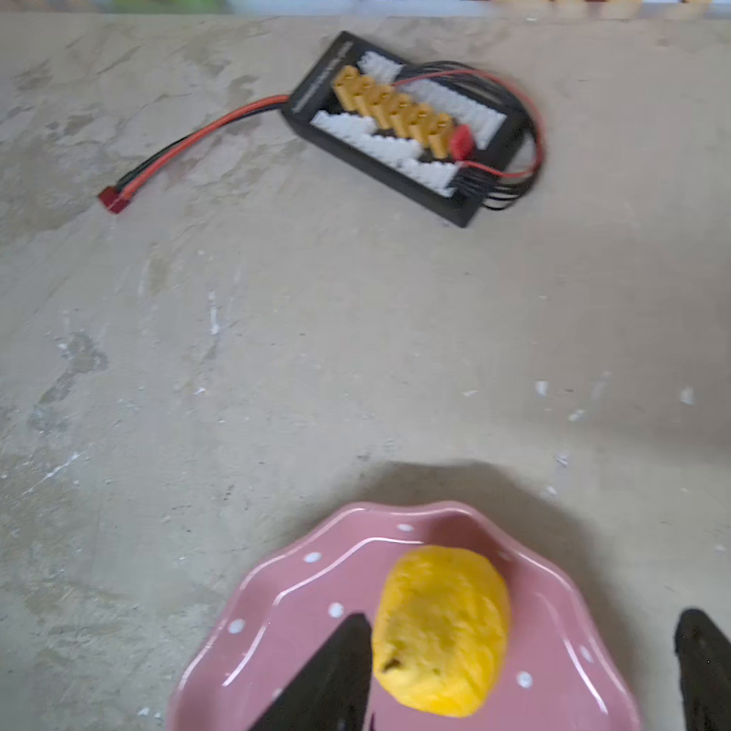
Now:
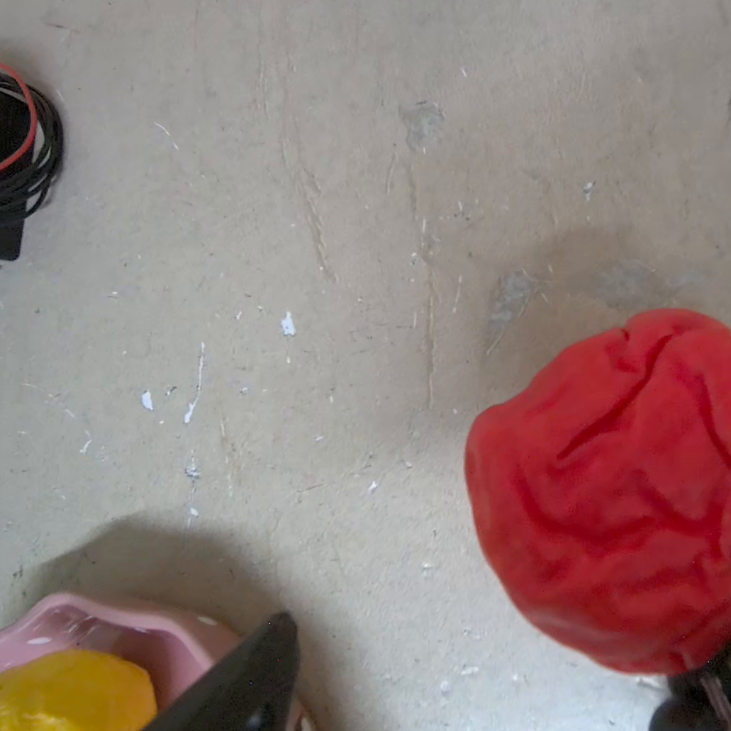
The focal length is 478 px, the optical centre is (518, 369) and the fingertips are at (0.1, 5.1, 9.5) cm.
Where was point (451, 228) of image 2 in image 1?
out of view
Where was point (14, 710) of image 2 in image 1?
[472, 585]
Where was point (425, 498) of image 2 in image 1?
out of view
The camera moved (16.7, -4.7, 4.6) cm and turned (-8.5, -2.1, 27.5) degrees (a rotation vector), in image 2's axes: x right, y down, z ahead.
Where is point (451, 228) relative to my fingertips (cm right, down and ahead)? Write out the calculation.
Match in image 1: out of view, so can't triangulate
Depth ≈ 16.9 cm
Right of the camera ≈ -2.4 cm
Down from the camera ≈ -4.7 cm
Offset = (right, down, depth) - fingertips = (-2.4, -4.7, 16.9) - (0.1, 5.1, 9.5) = (-2.5, -9.8, 7.4) cm
Between the fingers? no
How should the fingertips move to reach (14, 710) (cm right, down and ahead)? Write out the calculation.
Match in image 1: (472, 585)
Lens distortion: small
With the camera's turn undone = (472, 585) rotated by (8.5, 2.1, -27.5) degrees = (574, 500)
Parallax in x = 574 - 14 = 560 px
Pixels from centre = 574 - 518 = 56 px
Depth = (focal length · move right - pixels from centre · move ahead) / parallax = (478 · 16.7 - 56 · 4.6) / 560 = (7982.6 - 257.6) / 560 = 7725 / 560 = 13.8 cm
Right of the camera ≈ -14.6 cm
Down from the camera ≈ 9.2 cm
Offset = (right, down, depth) - fingertips = (-14.6, 9.2, 13.8) - (0.1, 5.1, 9.5) = (-14.7, 4.1, 4.3) cm
Between the fingers? no
